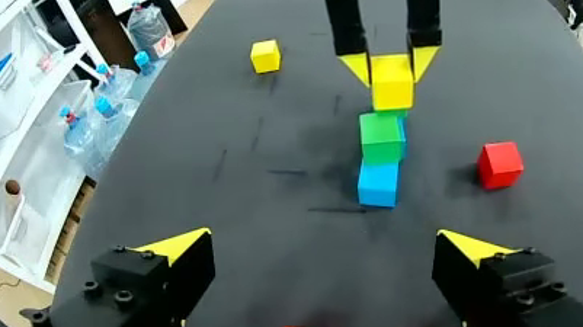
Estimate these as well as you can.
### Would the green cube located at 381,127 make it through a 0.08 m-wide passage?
Yes

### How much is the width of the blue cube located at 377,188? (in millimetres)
31 mm

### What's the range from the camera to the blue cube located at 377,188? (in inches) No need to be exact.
9 in

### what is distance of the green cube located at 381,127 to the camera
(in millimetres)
232 mm

